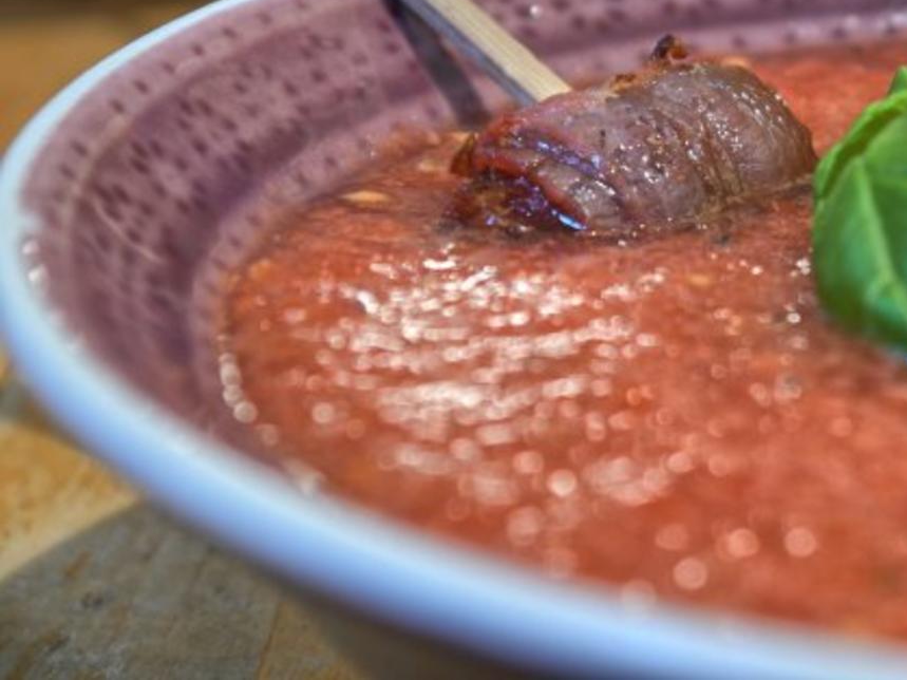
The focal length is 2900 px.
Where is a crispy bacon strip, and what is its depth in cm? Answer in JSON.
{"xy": [636, 151], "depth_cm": 30.2}
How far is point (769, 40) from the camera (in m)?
0.363
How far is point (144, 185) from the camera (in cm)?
28.9
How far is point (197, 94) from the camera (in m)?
0.306
